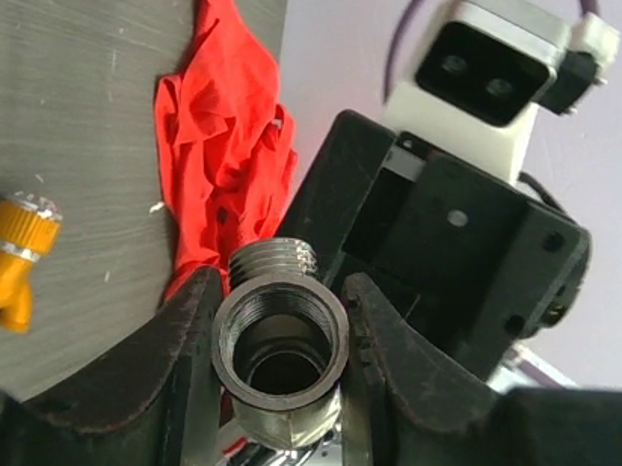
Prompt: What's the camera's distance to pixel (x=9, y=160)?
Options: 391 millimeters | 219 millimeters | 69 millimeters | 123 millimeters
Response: 391 millimeters

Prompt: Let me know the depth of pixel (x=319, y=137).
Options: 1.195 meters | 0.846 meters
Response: 0.846 meters

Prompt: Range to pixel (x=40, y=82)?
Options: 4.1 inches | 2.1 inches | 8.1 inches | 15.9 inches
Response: 15.9 inches

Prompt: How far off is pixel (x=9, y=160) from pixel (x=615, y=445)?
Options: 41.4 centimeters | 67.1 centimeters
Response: 41.4 centimeters

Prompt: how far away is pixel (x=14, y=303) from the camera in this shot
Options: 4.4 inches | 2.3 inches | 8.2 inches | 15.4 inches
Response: 15.4 inches

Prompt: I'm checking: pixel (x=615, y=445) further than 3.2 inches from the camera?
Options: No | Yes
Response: No

